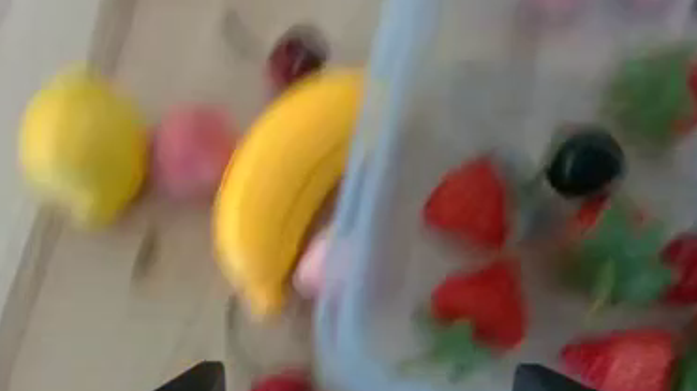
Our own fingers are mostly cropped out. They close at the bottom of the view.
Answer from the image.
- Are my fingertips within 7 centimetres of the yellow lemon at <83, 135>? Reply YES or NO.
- NO
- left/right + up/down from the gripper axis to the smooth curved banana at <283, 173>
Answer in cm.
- 2.1 centimetres to the left / 2.0 centimetres up
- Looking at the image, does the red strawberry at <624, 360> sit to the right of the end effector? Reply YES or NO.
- YES
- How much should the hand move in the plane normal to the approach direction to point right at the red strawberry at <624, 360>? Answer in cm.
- 8.4 centimetres to the right / 3.0 centimetres down
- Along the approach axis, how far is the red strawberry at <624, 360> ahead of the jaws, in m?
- 0.070 metres
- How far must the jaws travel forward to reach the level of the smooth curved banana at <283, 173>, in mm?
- 109 millimetres
